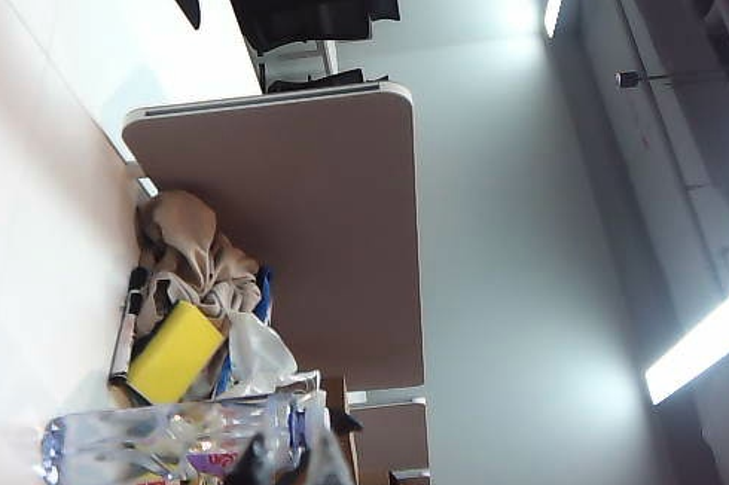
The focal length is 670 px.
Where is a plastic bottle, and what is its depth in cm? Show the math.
Pixel: (94, 450)
Opposite edges: (42, 455), (318, 427)
Size in pixels = sqrt((318 - 42)^2 + (455 - 427)^2) = 277 px
Real size ≈ 22.9 cm
Distance from the camera = focal length * real size / size in pixels = 670 * 22.9 / 277 = 55.4 cm
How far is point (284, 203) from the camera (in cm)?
87.4
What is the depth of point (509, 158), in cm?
557.6
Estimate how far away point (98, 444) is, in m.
0.566
